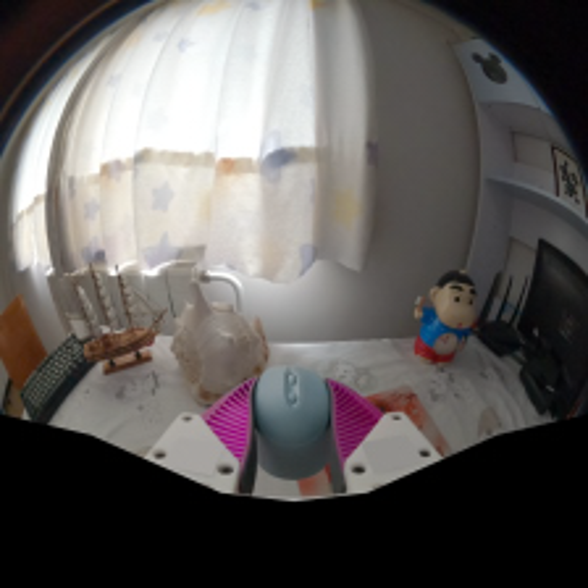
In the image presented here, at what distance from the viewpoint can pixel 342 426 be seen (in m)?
0.09

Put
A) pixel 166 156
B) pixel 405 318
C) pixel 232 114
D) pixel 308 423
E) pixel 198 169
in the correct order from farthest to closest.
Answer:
1. pixel 405 318
2. pixel 198 169
3. pixel 166 156
4. pixel 232 114
5. pixel 308 423

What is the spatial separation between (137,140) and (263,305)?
633 millimetres

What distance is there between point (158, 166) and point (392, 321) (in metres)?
0.89

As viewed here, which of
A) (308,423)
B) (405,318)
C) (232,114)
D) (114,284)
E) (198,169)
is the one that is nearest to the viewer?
(308,423)

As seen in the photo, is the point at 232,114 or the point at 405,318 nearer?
the point at 232,114

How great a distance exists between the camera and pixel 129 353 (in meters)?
0.37

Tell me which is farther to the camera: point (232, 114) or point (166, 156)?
point (166, 156)

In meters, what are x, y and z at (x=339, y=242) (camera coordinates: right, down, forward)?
(0.125, -0.138, 0.611)

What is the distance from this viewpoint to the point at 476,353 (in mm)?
480

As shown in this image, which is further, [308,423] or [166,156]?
[166,156]

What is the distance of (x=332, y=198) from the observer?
0.58 metres

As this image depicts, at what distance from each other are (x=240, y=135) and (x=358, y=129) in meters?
0.29

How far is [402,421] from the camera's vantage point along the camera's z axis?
87 millimetres

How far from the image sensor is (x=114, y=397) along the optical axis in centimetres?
29.3

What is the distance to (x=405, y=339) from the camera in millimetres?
546

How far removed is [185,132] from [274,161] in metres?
0.29

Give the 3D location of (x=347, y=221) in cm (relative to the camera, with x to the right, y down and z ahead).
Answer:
(14.0, -18.6, 57.0)

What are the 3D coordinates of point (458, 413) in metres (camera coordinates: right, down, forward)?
(0.327, 0.240, 0.317)

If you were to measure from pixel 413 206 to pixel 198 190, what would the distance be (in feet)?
2.07

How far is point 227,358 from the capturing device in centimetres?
33.3

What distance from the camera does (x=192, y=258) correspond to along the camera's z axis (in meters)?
0.63

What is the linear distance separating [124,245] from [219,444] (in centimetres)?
71.4
